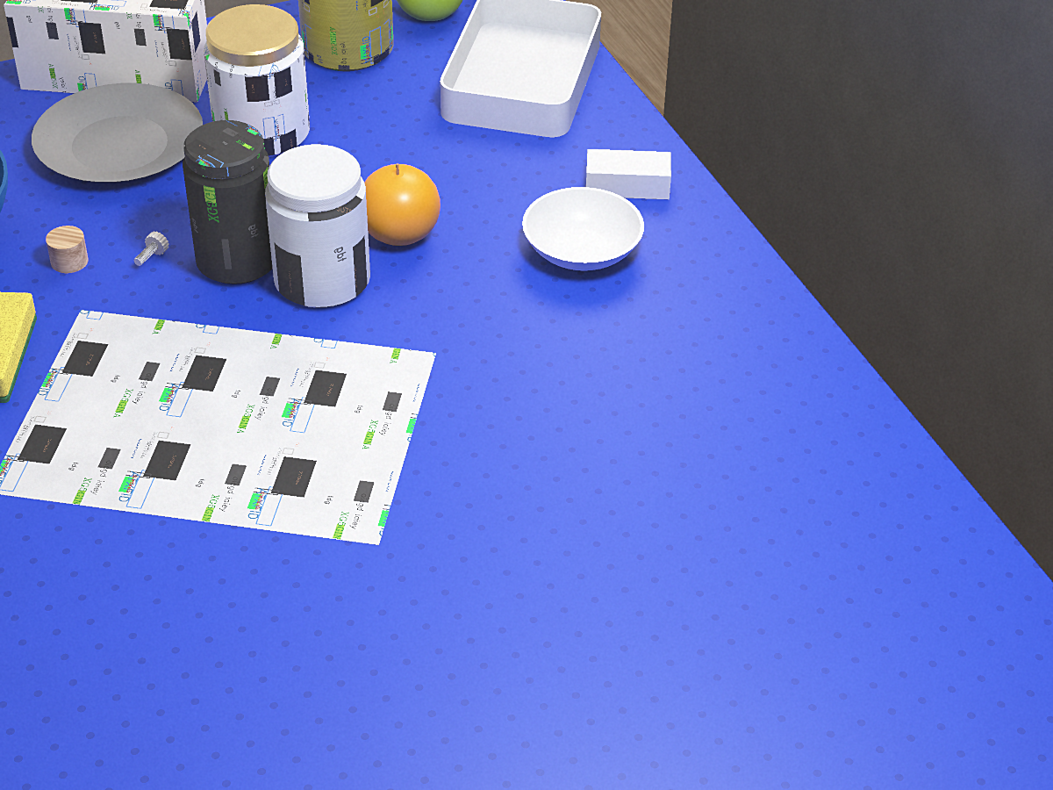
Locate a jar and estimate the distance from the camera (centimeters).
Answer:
(259, 74), 162.2 centimeters

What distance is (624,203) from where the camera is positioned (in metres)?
1.60

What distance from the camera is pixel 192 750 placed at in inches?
47.95

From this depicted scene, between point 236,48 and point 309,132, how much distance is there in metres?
0.13

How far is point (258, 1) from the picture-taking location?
2.17 meters

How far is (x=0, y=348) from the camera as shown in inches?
57.35

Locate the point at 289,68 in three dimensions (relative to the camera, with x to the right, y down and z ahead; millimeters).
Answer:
(-208, -286, 1635)

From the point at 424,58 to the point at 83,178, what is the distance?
1.196 ft

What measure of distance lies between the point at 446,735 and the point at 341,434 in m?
0.29

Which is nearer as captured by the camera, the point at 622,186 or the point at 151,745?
the point at 151,745

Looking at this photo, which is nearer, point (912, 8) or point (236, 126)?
point (236, 126)

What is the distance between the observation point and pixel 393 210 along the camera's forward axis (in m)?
1.55

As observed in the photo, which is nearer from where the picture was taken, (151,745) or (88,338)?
(151,745)

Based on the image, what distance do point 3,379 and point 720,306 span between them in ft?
1.90

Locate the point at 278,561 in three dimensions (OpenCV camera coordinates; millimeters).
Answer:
(-178, 119, 1338)

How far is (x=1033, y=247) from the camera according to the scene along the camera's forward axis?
62.11 inches

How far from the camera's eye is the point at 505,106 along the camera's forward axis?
1707mm

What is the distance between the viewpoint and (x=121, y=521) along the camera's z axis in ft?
4.47
